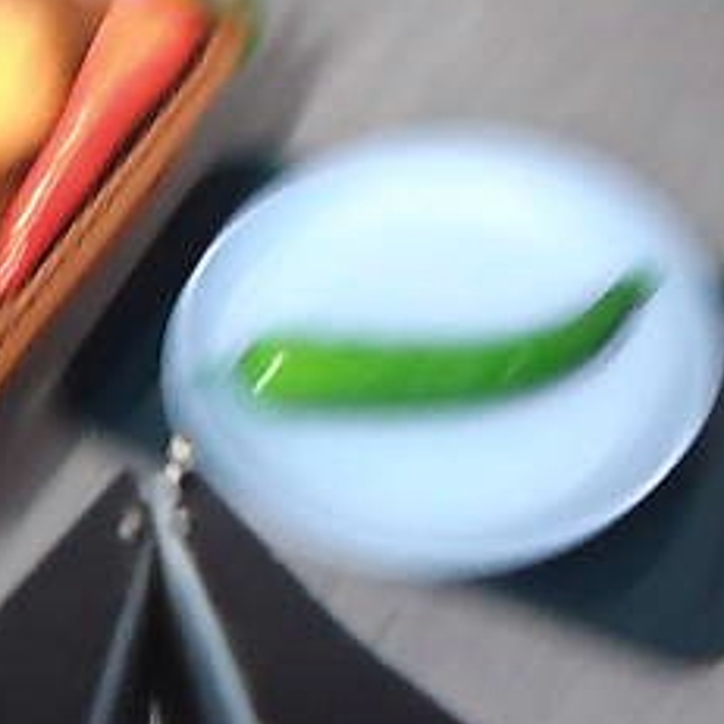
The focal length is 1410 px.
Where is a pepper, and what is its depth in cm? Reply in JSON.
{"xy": [289, 365], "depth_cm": 51.9}
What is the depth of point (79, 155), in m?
0.581
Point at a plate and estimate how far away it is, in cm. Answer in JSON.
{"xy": [434, 230], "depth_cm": 58.4}
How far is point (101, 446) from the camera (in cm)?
54.9
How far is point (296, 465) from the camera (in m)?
0.522
